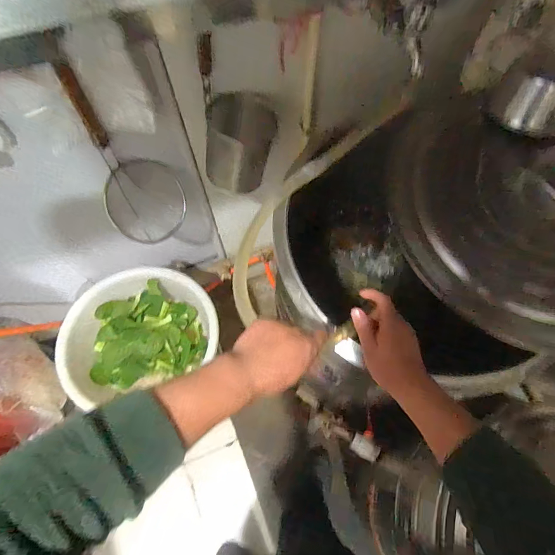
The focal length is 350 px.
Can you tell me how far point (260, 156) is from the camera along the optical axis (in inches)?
29.34

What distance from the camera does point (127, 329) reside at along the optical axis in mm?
983

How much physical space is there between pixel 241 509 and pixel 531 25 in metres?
1.538

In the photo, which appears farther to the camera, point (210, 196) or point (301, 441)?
point (301, 441)

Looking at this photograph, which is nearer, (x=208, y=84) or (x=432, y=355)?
(x=208, y=84)

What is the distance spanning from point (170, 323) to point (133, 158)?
1.551 feet

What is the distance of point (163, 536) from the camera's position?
1.204 m

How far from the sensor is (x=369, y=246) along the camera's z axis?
0.993 m

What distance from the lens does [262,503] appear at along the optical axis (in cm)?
122.6

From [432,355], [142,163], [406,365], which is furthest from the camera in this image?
[432,355]

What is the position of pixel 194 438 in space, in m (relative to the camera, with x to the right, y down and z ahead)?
(-0.073, 0.145, 0.322)

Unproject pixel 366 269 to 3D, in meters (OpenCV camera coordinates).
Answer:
(0.259, -0.022, 1.003)

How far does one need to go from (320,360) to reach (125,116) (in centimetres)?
89.5

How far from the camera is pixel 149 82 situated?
633 mm

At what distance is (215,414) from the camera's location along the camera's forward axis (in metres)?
0.337

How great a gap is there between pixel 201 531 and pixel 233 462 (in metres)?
0.241

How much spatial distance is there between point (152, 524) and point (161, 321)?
2.388ft

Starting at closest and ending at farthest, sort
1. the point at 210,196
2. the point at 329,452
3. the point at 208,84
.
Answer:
the point at 208,84 < the point at 210,196 < the point at 329,452

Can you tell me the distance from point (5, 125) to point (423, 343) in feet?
3.021

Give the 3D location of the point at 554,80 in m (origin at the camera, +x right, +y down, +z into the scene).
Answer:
(0.446, -0.316, 0.546)

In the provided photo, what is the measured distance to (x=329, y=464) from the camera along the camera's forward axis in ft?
4.048

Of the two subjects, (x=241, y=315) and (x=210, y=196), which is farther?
(x=210, y=196)

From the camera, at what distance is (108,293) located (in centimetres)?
100.8
